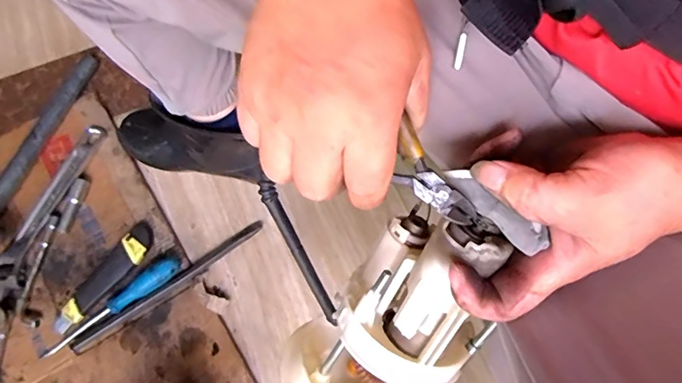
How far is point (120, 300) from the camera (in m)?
0.610
